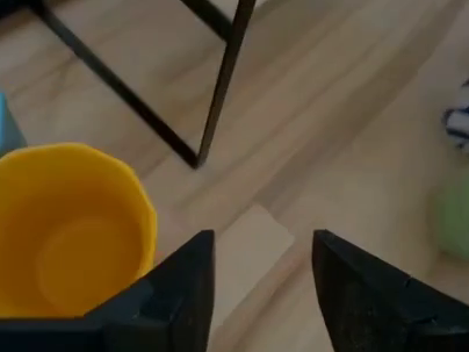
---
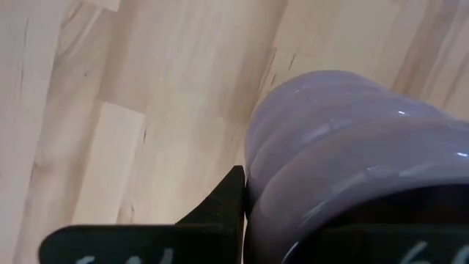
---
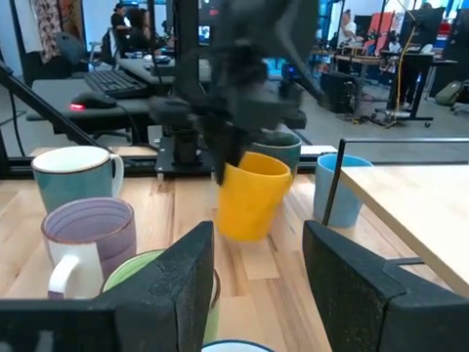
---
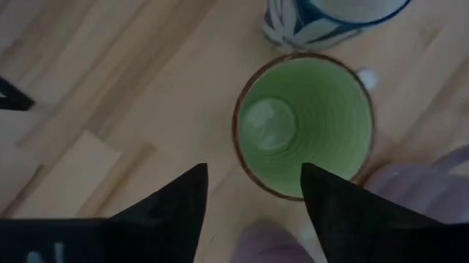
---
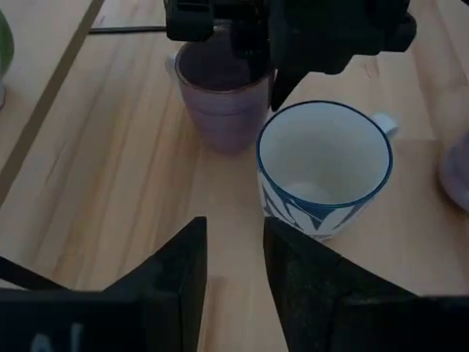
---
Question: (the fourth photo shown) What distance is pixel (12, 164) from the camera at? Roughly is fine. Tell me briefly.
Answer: Close to 0.21 m.

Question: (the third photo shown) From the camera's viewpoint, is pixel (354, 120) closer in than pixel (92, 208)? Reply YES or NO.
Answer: NO

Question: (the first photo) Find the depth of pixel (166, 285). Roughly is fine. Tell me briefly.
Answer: About 0.07 m.

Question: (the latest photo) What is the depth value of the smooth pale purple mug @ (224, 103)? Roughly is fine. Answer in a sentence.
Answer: That's 0.25 m.

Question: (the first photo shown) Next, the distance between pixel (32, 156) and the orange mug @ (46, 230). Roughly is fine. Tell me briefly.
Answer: About 0.08 m, straight-line.

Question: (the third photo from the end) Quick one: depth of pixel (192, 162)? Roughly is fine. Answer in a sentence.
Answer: That's 0.66 m.

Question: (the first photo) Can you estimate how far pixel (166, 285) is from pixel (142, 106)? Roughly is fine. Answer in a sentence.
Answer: That's roughly 0.24 m.

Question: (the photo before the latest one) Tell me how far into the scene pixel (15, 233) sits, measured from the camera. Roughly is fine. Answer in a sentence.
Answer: Its depth is about 0.03 m.

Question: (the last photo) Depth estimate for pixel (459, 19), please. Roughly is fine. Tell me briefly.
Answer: Roughly 0.43 m.

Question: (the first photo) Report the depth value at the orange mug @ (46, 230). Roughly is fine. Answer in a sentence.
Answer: It's roughly 0.24 m from the lens.

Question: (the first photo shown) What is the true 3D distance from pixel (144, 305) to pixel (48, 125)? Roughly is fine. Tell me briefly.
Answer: 0.25 m or so.

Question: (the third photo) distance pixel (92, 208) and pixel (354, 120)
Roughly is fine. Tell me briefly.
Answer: roughly 4.01 m

